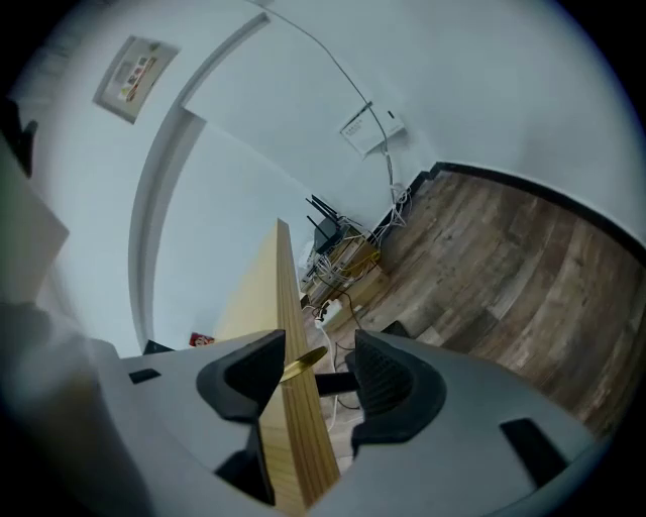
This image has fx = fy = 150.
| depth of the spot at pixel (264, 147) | 643 mm |
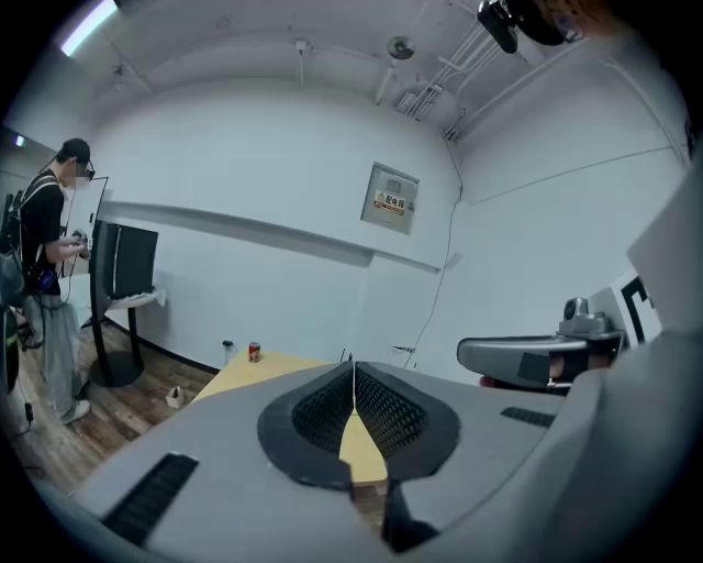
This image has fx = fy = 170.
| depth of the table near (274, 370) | 641 mm |
